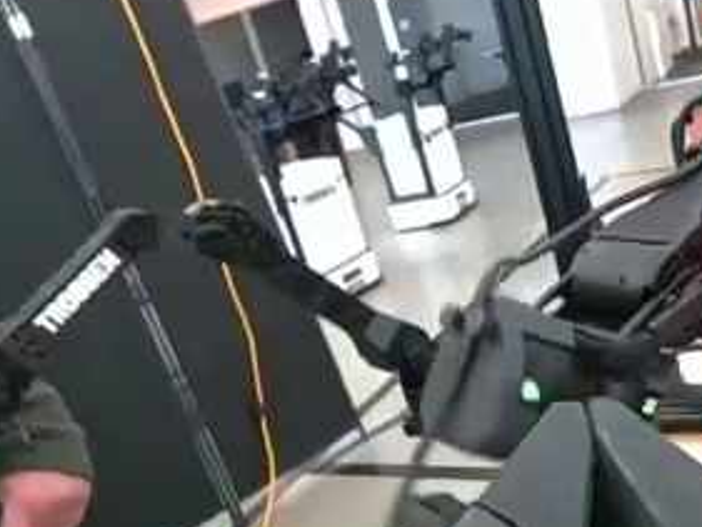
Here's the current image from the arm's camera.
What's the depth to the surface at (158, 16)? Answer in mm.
2532 millimetres.
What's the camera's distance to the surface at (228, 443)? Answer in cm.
281.1 centimetres.
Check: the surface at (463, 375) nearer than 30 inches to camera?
Yes.
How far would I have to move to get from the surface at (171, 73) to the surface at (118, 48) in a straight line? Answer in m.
0.164 metres.
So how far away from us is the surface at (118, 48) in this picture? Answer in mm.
2466 millimetres.
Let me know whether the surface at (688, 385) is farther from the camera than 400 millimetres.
Yes.
